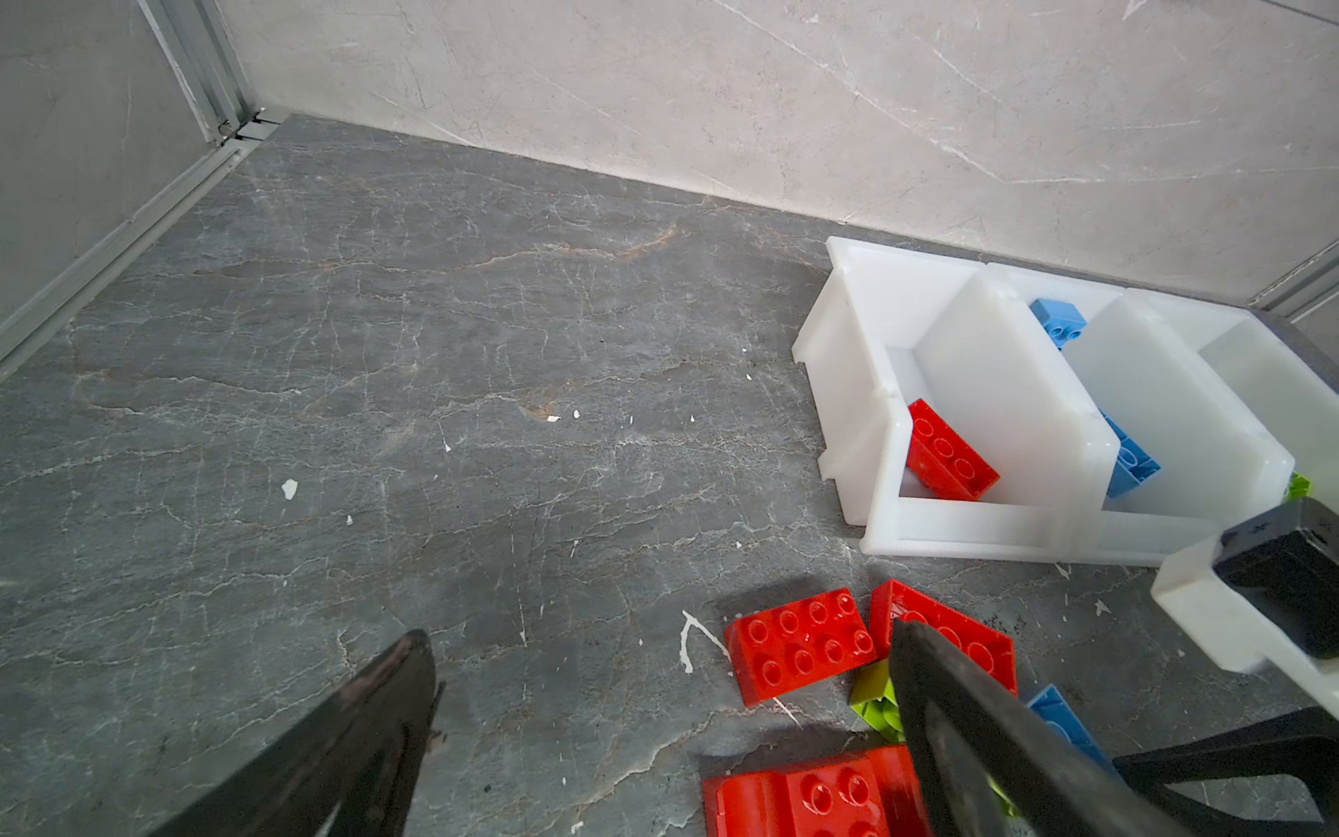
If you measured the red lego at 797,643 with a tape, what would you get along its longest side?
From one end to the other, the red lego at 797,643 is roughly 0.066 m.
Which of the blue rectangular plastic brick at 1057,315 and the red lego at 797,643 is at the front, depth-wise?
Between the red lego at 797,643 and the blue rectangular plastic brick at 1057,315, the nearer to the camera turns out to be the red lego.
